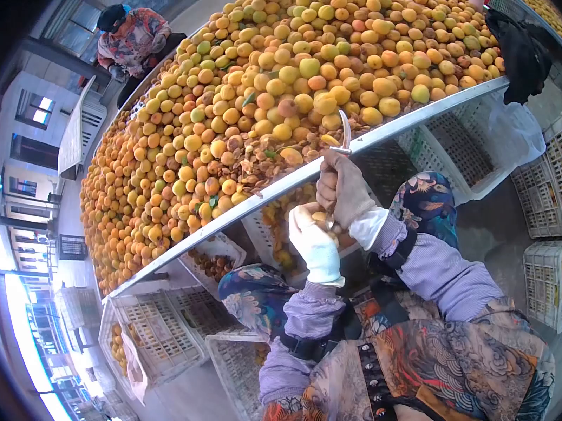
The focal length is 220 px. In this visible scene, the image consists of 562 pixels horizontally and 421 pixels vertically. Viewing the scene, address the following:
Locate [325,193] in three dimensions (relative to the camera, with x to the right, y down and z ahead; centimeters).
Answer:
(6.9, -2.7, 33.0)

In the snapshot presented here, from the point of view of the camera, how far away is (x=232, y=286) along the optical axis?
42.5cm

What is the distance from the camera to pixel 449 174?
48.3 cm

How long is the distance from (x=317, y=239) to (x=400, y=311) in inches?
7.55

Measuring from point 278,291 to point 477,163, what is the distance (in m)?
0.913

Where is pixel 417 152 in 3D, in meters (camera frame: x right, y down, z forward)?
(0.478, -0.211, 0.633)

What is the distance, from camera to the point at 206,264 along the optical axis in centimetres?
100.7

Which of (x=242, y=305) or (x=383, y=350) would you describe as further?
(x=242, y=305)

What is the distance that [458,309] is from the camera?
188 millimetres

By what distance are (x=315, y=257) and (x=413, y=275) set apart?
0.151m

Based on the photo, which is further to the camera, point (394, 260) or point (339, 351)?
point (394, 260)

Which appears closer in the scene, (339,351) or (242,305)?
(339,351)

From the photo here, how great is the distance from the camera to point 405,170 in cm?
70.6

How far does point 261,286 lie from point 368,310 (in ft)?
0.725

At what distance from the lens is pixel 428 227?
0.302m

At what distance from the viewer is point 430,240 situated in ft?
0.850

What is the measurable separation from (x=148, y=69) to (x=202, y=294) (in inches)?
57.63

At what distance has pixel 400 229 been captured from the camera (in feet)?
0.906

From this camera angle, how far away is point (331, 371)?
0.214 metres

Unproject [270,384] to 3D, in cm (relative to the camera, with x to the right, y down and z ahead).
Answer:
(-2.4, 26.7, 25.2)

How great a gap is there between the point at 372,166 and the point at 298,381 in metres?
0.776
